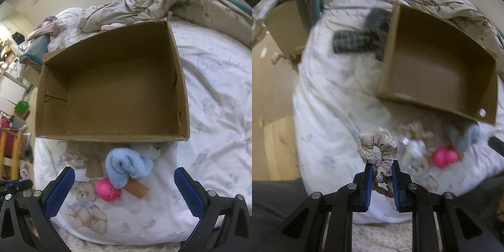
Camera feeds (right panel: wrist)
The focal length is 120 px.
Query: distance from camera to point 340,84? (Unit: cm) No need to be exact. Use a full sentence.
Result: The distance from the camera to point 340,84 is 25 centimetres.
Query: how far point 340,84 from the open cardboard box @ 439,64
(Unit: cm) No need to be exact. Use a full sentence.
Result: Measured point to point, point 340,84 and the open cardboard box @ 439,64 are 26 centimetres apart.
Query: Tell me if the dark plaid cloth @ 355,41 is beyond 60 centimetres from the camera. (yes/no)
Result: no
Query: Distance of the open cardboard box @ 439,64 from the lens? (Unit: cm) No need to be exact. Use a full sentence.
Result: From where the picture was taken, the open cardboard box @ 439,64 is about 27 centimetres away.
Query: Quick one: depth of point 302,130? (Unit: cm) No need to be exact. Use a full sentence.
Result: In camera coordinates, point 302,130 has a depth of 22 centimetres.
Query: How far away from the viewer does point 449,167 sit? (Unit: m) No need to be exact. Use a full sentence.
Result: Measured from the camera, point 449,167 is 0.26 metres away.
